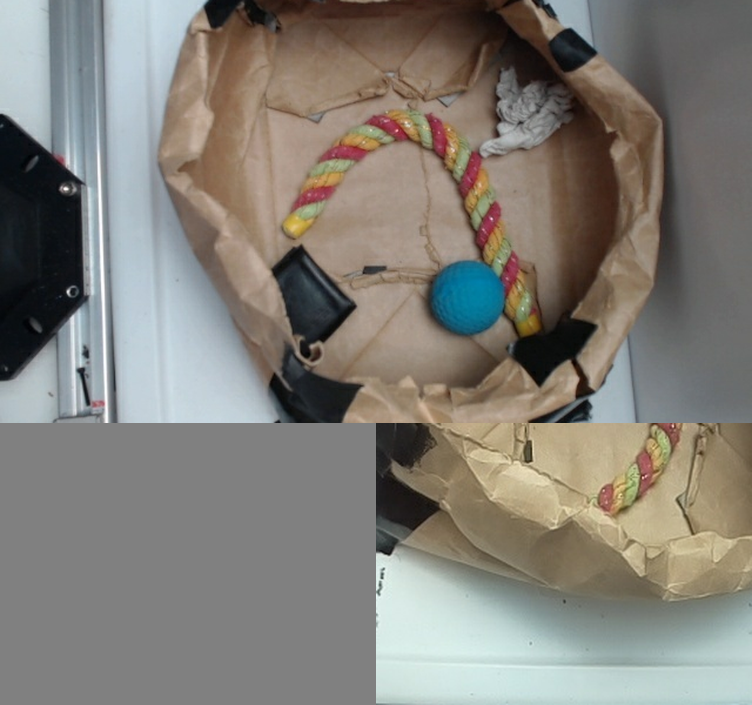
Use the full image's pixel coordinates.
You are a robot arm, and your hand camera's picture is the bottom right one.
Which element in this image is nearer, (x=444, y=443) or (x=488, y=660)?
(x=444, y=443)

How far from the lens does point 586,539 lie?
0.622 ft

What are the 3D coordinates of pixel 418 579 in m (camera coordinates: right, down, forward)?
(-0.087, 0.009, 0.282)

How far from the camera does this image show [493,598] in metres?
0.286

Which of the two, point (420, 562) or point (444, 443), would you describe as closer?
point (444, 443)

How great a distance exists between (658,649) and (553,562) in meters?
0.119

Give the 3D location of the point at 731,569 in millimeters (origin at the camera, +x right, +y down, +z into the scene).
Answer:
(69, 2, 203)

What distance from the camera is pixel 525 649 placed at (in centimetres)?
28.4

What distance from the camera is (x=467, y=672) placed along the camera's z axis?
0.278 metres

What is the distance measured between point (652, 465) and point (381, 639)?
0.195m

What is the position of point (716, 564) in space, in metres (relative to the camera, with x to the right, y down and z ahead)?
(0.062, 0.000, 0.201)

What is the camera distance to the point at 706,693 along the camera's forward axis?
0.291 metres

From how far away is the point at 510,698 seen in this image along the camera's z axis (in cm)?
27.9

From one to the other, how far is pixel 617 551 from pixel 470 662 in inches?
5.25

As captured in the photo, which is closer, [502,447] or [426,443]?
[426,443]

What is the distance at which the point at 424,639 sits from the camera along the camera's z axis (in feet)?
0.914

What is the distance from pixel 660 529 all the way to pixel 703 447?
5.8 cm

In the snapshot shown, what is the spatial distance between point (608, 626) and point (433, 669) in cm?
10.8

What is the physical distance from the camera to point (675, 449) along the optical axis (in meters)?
0.307

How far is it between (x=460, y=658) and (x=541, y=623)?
53 mm

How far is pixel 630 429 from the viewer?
12.08 inches
